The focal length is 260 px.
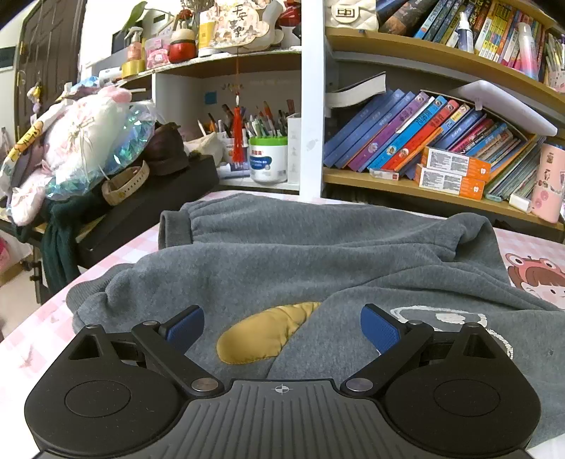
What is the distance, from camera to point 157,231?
1.163 ft

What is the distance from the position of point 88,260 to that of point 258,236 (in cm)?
25.1

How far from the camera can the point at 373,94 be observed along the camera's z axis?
0.422m

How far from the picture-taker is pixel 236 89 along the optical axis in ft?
2.363

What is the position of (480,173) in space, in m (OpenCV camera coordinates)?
(0.394, -0.141, 0.404)

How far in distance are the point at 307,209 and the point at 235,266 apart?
4.06 inches

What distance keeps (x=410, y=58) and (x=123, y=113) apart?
58.3 cm

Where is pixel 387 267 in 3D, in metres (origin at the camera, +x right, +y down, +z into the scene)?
(0.081, 0.019, 0.194)

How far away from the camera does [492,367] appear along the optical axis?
0.053 metres

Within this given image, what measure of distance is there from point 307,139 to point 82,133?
392mm

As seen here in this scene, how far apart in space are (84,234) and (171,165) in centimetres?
20.4

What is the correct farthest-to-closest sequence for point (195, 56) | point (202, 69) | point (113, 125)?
point (202, 69) > point (195, 56) > point (113, 125)

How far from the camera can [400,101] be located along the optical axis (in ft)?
1.470

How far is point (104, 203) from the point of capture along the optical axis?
0.370 meters

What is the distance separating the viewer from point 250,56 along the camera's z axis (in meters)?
0.476

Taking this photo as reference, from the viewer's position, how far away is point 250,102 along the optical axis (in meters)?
0.725

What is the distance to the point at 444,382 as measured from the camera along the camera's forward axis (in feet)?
0.174

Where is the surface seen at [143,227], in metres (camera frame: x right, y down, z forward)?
(-0.216, -0.025, 0.369)

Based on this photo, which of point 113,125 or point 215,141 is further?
point 215,141

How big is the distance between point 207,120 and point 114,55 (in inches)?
22.47

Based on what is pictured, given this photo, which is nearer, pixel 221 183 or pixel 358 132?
pixel 358 132

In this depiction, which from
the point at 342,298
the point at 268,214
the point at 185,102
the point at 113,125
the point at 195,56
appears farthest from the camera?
the point at 185,102

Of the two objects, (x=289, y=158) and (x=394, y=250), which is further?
(x=289, y=158)
